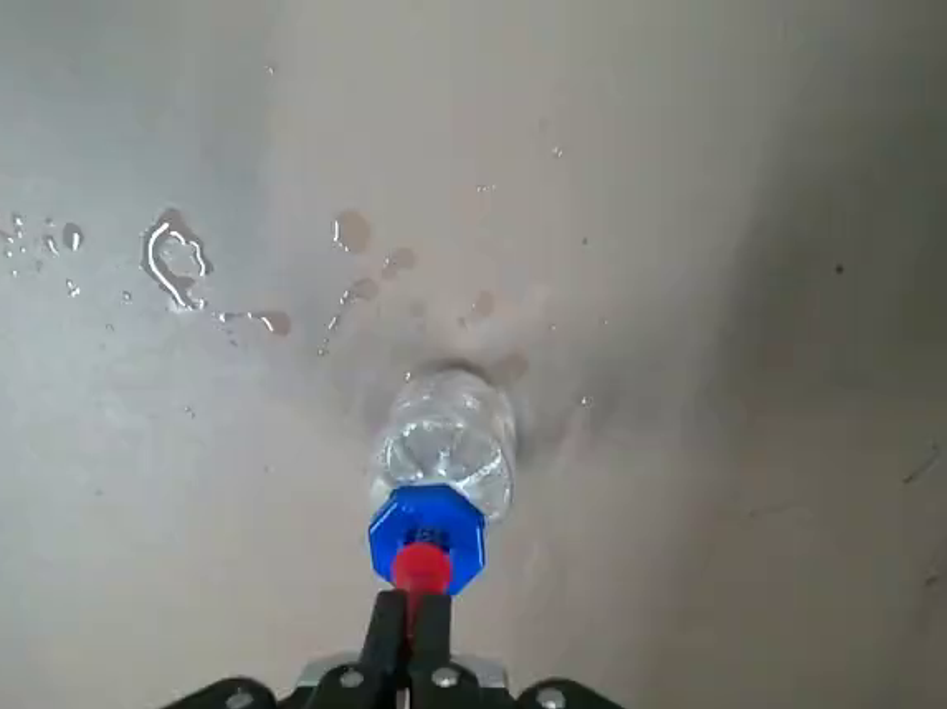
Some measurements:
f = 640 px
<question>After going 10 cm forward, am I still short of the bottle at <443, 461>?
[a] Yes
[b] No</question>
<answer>b</answer>
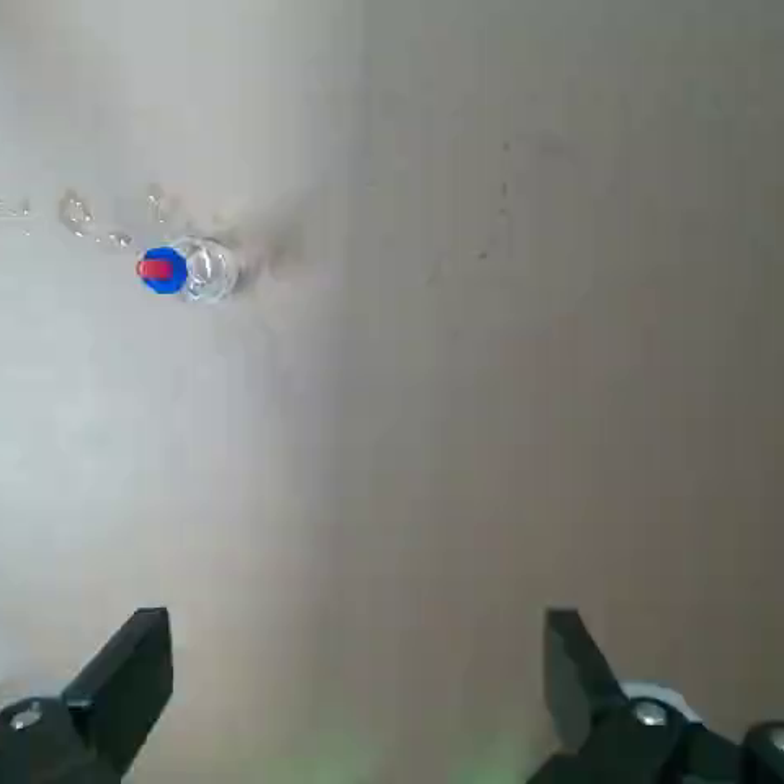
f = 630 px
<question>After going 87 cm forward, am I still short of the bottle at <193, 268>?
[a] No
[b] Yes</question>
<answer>a</answer>
